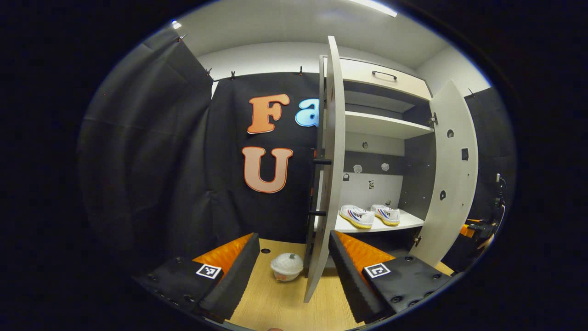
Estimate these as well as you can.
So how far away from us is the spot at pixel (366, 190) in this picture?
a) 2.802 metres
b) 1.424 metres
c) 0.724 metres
c)

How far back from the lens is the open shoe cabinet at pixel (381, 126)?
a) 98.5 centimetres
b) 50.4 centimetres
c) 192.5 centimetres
b)

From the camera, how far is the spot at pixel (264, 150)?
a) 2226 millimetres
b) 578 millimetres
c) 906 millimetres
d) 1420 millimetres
c)

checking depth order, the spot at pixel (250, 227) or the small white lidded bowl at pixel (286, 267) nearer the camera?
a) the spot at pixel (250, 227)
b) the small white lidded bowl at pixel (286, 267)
b)

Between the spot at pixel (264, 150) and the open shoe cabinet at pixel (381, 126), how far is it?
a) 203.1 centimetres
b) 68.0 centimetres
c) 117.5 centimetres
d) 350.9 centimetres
b)

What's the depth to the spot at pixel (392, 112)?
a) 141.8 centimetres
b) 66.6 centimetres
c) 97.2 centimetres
b)

